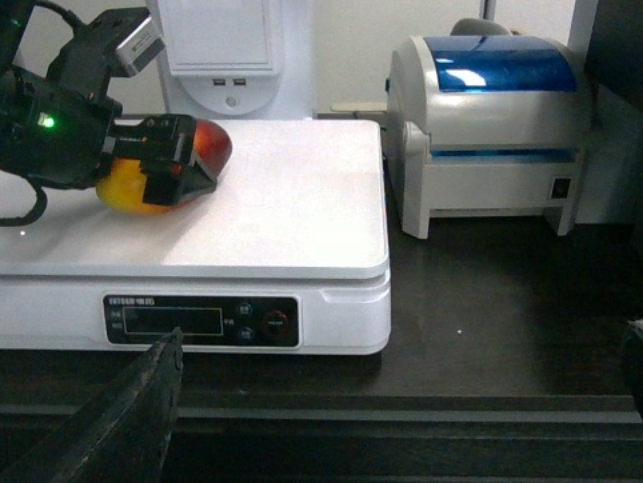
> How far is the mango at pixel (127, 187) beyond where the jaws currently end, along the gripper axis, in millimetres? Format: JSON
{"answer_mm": 254}
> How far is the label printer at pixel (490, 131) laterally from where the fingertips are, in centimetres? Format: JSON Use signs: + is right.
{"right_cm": 11.3}
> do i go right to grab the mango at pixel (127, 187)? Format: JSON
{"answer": false}
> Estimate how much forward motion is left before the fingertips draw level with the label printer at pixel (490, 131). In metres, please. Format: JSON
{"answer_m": 0.388}
